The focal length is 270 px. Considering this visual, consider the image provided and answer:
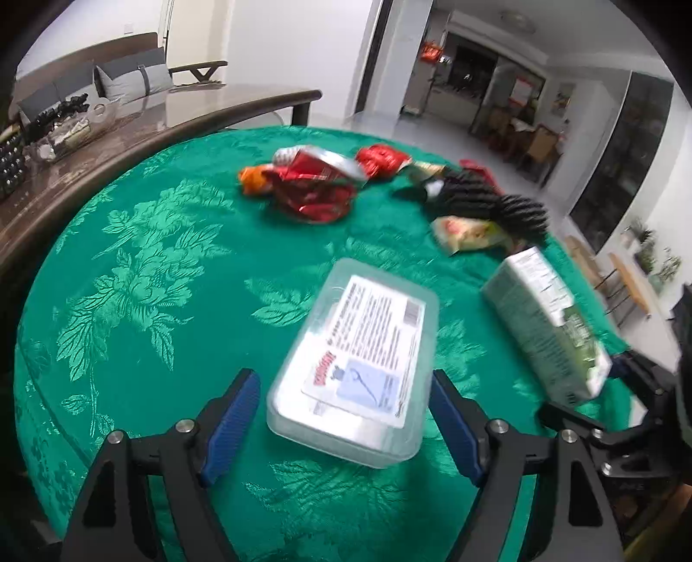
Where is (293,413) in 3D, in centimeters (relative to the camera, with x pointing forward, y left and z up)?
(8.2, 1.6, -3.8)

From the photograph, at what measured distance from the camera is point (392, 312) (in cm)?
11.7

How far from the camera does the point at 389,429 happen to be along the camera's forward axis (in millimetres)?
84

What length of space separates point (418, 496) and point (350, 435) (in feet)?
0.20

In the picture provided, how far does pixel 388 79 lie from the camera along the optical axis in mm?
2565

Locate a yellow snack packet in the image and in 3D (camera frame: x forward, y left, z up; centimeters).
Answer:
(467, 229), at (21.1, -11.2, 6.2)

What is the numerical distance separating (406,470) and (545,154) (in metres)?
4.28

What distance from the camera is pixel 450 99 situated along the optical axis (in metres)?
3.75

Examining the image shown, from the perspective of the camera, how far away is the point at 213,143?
30.4cm

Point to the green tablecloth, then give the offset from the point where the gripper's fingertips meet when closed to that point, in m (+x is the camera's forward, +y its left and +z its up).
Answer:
(143, 277), offset (0.012, 0.134, 0.050)

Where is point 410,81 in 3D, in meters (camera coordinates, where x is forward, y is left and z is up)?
(2.966, -1.061, 3.355)

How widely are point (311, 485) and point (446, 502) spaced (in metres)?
0.07

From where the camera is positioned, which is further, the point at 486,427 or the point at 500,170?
the point at 500,170

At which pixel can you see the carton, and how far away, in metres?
[549, 329], 0.137 metres

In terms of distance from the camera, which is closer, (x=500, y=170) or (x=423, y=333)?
(x=423, y=333)

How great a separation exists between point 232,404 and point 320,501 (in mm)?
58

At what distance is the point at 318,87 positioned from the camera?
1876mm

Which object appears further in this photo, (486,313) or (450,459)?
(486,313)

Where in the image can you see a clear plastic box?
(355, 368)

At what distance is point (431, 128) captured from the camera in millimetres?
3009

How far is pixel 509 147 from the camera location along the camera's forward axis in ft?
9.34
